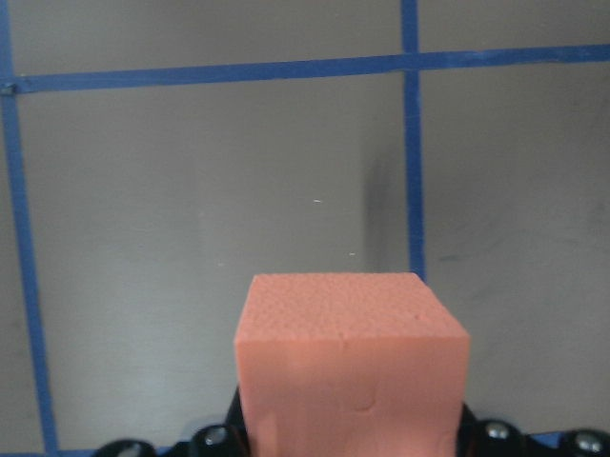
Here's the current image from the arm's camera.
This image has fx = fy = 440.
Camera distance of pixel (378, 357)? Tell me briefly.
The camera sees pixel (378, 357) at a depth of 10.9 cm.
Guess how far pixel (550, 427) is from the lens. Tell me briefly.
The scene depth at pixel (550, 427) is 28.7 cm.
Give me the depth of pixel (428, 404). Answer in a sentence.
From the viewpoint of this photo, pixel (428, 404) is 11.2 cm away.
